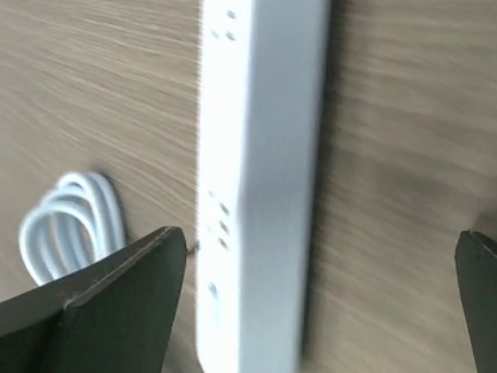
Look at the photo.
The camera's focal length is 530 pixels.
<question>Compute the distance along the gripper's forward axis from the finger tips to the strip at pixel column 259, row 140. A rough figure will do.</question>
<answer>0.03 m</answer>
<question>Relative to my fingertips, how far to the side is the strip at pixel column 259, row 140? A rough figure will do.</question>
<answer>Left: 0.02 m</answer>
